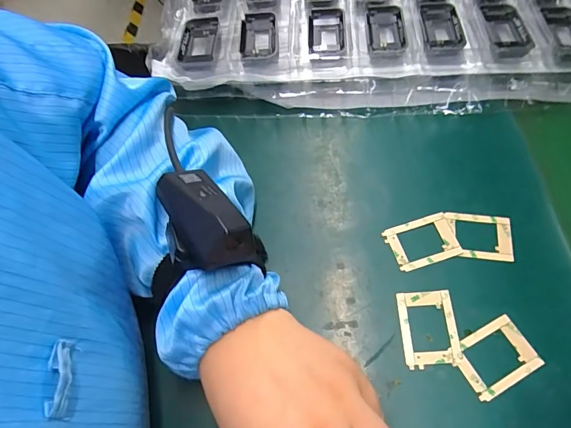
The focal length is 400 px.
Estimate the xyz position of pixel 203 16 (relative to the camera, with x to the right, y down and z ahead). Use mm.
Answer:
(-88, -214, 444)

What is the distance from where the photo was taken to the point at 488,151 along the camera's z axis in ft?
1.166

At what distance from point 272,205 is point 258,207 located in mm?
12

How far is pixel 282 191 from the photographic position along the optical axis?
36.8 cm

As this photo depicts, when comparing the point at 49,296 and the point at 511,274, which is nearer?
the point at 49,296

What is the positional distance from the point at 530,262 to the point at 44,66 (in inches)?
14.10

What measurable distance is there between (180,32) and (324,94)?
6.61 inches

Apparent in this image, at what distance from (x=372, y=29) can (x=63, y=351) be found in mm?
378

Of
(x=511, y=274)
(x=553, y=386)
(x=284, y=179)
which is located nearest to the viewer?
(x=553, y=386)

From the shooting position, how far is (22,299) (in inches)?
7.58

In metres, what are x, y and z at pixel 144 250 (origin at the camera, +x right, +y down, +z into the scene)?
(-0.091, 0.024, 0.272)

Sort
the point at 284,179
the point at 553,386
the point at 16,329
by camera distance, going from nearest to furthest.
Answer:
the point at 16,329
the point at 553,386
the point at 284,179

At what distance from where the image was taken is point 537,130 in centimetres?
37.2

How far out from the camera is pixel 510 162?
0.351m

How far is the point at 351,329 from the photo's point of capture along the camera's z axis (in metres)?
0.292

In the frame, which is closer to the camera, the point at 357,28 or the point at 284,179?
the point at 284,179

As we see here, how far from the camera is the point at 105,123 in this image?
28.6cm

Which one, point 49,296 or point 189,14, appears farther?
point 189,14

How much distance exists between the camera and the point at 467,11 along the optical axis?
403mm

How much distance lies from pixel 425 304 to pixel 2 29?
32.5 cm

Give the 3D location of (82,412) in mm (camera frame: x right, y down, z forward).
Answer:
(-97, 96, 203)

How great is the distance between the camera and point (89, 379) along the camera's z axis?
0.692ft

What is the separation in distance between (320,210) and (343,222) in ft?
0.077
